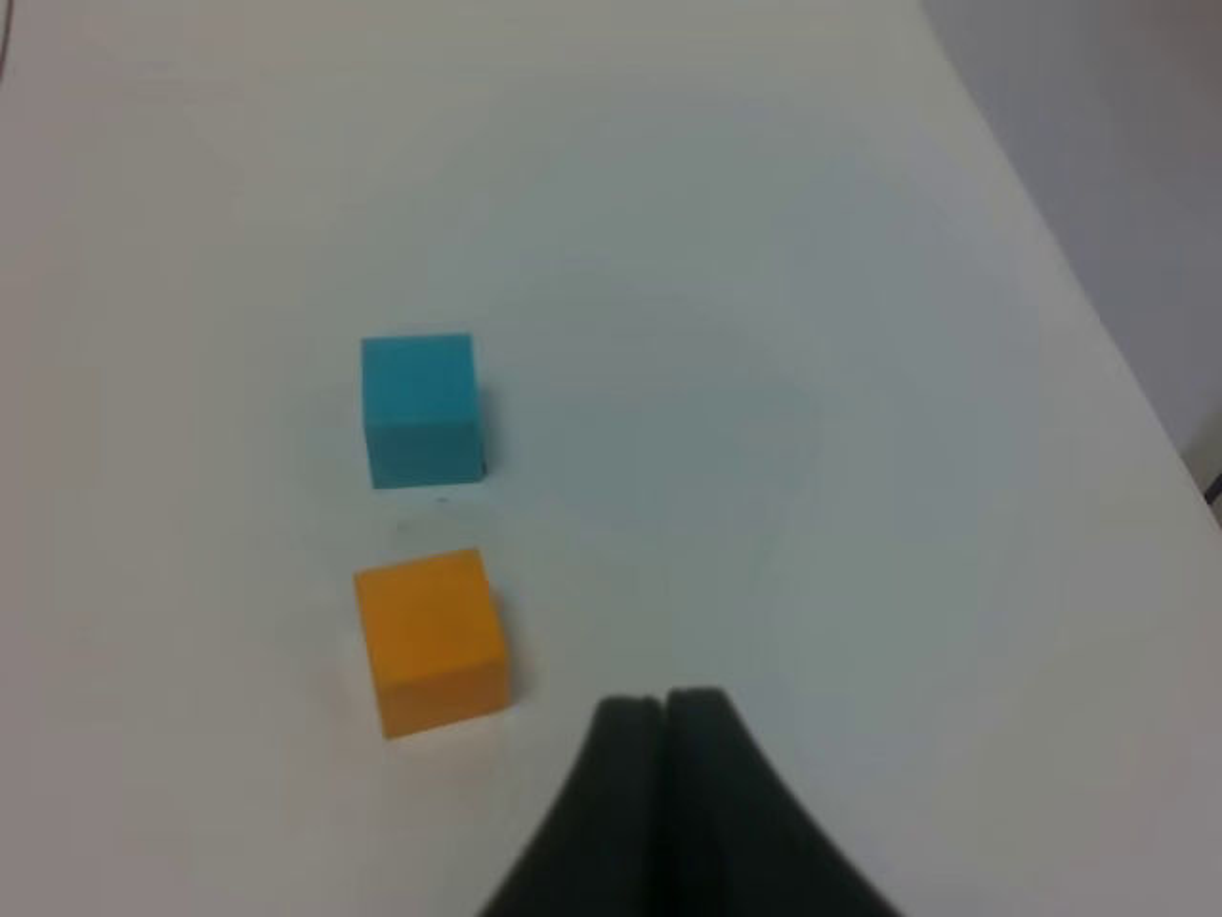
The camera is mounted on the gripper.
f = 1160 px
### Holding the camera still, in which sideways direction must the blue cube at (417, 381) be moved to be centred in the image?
right

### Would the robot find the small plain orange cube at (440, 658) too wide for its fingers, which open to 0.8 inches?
yes

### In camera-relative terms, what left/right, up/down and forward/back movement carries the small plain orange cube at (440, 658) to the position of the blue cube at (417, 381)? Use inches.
left: 0.7 inches, up: 3.5 inches and forward: 2.7 inches

